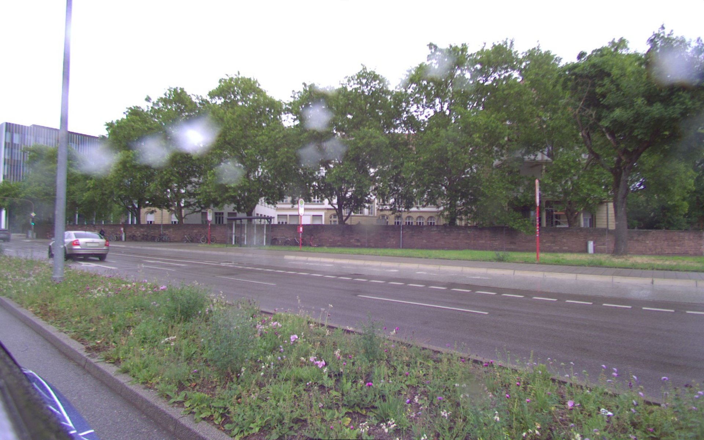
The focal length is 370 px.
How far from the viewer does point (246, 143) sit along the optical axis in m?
37.9

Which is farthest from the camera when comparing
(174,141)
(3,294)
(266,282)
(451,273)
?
(174,141)

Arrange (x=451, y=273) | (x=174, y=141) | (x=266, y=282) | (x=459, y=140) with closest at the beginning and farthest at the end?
(x=266, y=282) → (x=451, y=273) → (x=459, y=140) → (x=174, y=141)

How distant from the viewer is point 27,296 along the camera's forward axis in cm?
673

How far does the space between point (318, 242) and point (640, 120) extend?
27.9 metres

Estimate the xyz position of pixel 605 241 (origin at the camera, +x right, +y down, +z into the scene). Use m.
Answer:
(23.83, 1.99, 33.68)

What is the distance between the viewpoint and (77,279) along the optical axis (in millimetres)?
8871

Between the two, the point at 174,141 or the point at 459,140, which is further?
the point at 174,141

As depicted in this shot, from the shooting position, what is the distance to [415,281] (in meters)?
12.1

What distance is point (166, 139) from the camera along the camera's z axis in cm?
4139

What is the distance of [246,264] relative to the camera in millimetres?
19133

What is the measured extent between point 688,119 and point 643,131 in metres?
1.44

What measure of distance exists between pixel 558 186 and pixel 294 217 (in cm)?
4909

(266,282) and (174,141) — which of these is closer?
(266,282)

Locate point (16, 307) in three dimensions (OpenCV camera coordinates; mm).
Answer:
(-5741, 1494, 6362)

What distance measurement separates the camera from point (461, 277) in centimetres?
1347

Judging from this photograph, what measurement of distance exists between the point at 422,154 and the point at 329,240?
1280cm

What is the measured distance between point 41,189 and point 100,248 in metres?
55.0

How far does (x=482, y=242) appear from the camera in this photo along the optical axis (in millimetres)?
34693

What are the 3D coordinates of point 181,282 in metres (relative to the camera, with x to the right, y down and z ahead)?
(-4.59, 1.71, 10.16)

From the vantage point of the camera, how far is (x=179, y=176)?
129ft

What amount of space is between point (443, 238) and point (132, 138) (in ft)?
112

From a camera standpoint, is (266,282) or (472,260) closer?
(266,282)
